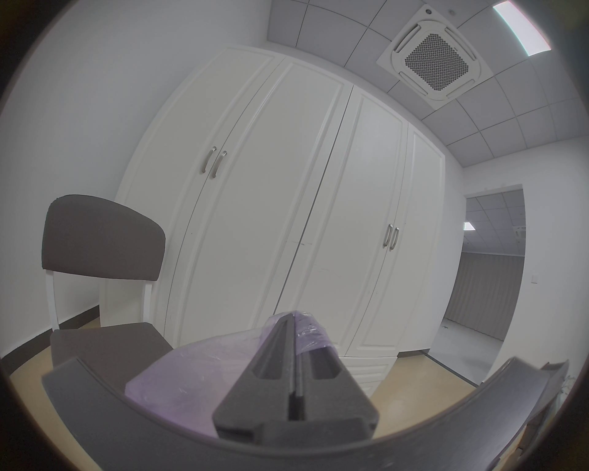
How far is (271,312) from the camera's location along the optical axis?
0.556 m

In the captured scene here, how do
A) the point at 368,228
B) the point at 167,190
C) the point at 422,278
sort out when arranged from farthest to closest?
the point at 422,278 → the point at 368,228 → the point at 167,190

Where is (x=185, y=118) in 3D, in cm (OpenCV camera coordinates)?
(-44.9, -48.9, 48.2)

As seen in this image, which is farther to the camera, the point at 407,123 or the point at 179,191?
the point at 407,123

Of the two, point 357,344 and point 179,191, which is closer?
point 179,191

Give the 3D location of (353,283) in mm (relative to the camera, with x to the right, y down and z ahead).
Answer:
(248, 196, 623)

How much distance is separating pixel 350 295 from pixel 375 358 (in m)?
0.453

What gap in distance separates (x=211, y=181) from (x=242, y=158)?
5.59 inches

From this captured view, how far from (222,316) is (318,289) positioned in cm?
37.9

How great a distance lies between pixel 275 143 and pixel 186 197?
38.6 centimetres

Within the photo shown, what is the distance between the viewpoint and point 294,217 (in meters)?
0.572

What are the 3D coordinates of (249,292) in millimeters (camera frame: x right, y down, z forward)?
(-161, 205, 542)

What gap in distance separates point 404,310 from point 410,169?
0.752 metres

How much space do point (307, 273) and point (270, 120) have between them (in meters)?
0.626

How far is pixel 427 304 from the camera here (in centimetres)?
144.8

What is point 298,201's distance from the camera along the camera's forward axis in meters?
0.574

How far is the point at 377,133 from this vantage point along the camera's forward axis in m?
0.650

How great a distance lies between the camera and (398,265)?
0.671 m

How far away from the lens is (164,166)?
474mm

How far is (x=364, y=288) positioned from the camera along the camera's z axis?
0.634 meters

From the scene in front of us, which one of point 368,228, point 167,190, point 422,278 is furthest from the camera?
point 422,278

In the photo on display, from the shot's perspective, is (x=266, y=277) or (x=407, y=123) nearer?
(x=266, y=277)

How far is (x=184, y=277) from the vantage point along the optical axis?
49.6 cm
